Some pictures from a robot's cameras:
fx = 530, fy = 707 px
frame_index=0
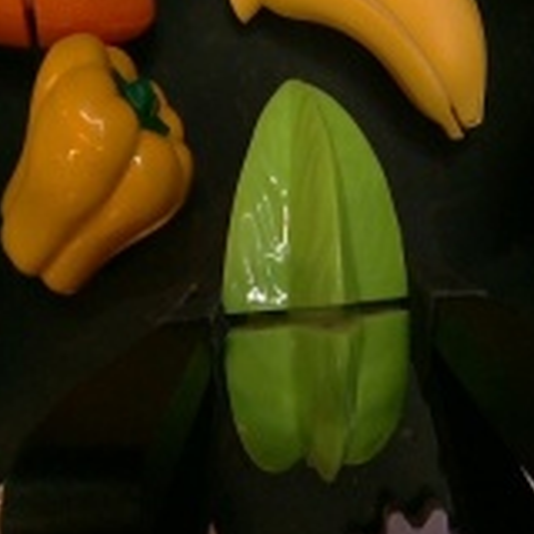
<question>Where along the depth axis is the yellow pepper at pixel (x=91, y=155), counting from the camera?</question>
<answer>146 millimeters</answer>
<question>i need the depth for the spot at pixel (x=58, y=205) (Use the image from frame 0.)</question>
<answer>151 millimeters</answer>
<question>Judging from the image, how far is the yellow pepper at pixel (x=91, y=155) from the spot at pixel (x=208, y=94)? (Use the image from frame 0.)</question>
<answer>55 millimeters</answer>
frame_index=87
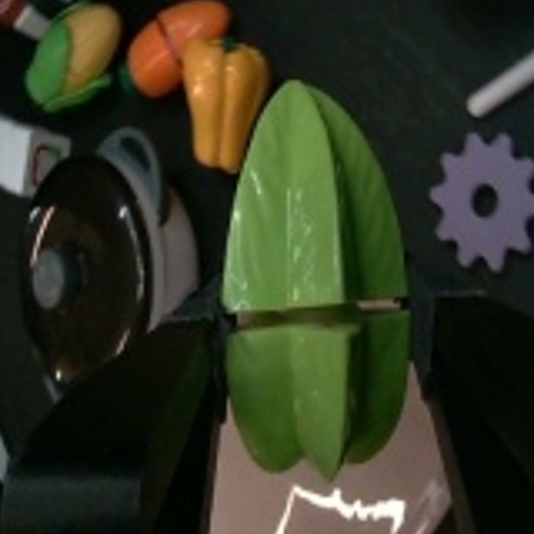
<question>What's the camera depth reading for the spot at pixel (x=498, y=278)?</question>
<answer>264 millimeters</answer>
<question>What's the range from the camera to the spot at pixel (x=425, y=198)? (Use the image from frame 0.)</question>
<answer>189 millimeters</answer>
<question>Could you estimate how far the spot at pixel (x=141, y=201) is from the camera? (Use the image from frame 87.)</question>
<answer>316 millimeters</answer>
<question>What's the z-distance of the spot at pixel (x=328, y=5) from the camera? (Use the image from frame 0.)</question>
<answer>168 millimeters</answer>
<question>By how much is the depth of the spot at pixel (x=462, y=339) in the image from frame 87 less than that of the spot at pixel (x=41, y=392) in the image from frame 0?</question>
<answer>86 millimeters</answer>
